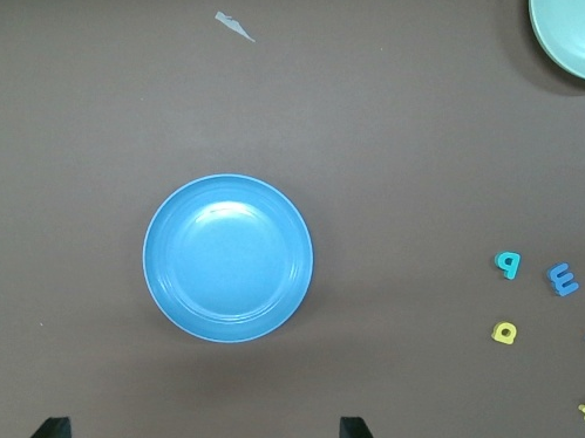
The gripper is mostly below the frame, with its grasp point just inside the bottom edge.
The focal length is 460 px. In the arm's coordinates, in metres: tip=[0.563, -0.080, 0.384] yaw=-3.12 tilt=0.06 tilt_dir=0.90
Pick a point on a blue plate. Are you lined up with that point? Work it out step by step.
Blue plate: at (228, 250)
Spot straight below the gripper: (239, 264)
Gap right in the image ~ -0.014 m
Gap up in the image ~ 0.017 m
Image right, in the arm's axes = (cos(yaw), sin(yaw)) = (cos(-3.12), sin(-3.12)) = (-1.000, -0.022)
Image up, in the arm's axes = (-sin(yaw), cos(yaw)) = (0.022, -1.000)
Move = gap right * image right + gap up * image up = -0.014 * (-1.000, -0.022) + 0.017 * (0.022, -1.000) = (0.014, -0.017) m
New position = tip + move = (0.563, -0.080) + (0.014, -0.017) = (0.577, -0.097) m
Length of the move = sqrt(0.014**2 + (-0.017)**2) = 0.022 m
Lined up (within 0.02 m)? 0.022 >= 0.02, so no
